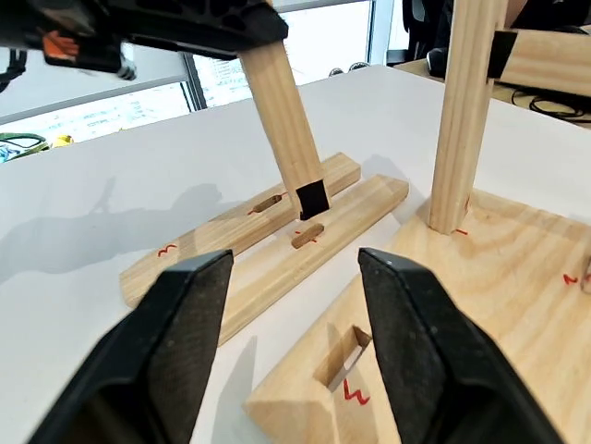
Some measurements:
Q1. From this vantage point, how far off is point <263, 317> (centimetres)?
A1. Approx. 19.7 cm

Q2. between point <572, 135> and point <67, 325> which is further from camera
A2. Point <572, 135>

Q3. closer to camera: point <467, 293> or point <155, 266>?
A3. Point <467, 293>

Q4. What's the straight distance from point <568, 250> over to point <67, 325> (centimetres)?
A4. Approx. 35.5 cm

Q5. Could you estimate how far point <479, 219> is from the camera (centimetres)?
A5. Approx. 21.2 cm

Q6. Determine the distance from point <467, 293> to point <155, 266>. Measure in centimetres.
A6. Approx. 22.0 cm

